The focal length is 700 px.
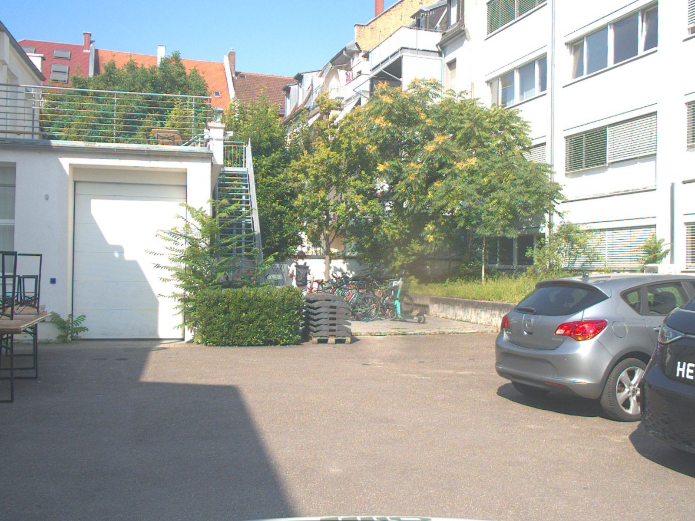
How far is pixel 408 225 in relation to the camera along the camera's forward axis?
23.4 meters

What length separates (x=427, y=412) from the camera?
7.50 m

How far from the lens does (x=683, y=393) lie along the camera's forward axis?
5354mm

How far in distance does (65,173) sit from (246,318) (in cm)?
506

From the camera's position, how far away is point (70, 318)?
49.0 feet

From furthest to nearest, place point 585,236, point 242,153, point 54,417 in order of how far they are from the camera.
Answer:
point 242,153
point 585,236
point 54,417

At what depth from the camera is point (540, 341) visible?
7.68 meters

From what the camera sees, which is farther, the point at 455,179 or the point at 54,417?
the point at 455,179

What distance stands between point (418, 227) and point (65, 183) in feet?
42.1

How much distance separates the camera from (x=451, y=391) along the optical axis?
8.90m

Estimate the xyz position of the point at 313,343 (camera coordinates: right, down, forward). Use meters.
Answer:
(-0.69, 1.60, 14.25)

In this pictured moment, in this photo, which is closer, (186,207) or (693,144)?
(186,207)

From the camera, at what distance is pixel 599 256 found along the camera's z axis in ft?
70.4

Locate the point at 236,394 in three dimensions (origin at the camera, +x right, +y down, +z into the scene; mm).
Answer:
(-1321, 1520, 8355)

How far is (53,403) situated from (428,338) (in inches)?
376

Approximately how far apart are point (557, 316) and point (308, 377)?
146 inches

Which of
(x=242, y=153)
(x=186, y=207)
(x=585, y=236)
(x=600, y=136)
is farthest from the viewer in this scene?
(x=242, y=153)

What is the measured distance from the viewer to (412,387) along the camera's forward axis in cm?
921

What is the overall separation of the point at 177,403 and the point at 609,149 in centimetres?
1811

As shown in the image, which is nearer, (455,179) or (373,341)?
(373,341)

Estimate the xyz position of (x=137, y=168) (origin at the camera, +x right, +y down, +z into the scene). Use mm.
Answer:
(-4634, -1931, 15405)

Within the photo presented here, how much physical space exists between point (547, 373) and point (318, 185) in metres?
15.3

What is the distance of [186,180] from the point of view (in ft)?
52.2
